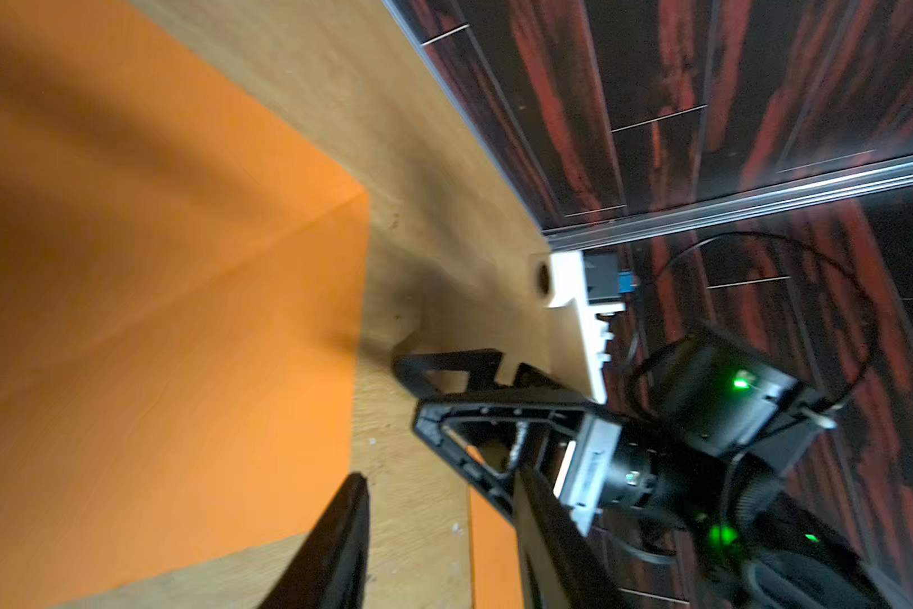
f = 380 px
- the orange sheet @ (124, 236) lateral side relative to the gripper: Left
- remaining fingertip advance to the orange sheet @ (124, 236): 2.6 in
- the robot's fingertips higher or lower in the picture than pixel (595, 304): Lower
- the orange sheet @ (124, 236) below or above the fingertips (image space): Above
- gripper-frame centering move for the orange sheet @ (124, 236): 4.4 in left; 1.5 in up
